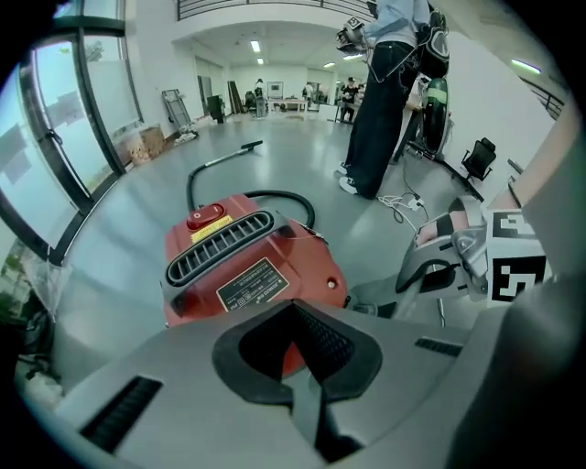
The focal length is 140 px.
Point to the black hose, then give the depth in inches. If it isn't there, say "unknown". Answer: (x=274, y=194), 32.9 in
